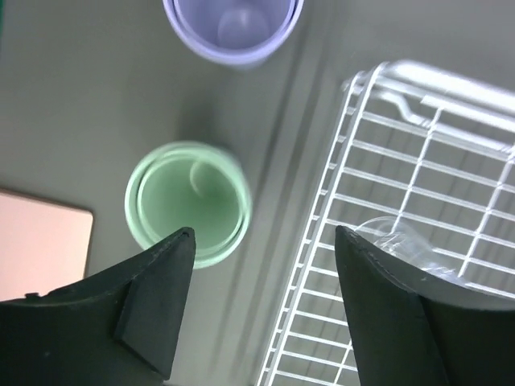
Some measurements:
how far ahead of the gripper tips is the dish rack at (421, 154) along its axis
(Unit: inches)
7 inches
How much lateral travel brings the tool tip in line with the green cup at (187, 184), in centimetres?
8 centimetres left
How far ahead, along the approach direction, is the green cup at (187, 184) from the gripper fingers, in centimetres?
15 centimetres
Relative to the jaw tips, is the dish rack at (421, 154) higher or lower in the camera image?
higher
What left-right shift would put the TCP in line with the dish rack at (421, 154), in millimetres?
169 millimetres right
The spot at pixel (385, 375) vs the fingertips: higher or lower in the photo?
lower
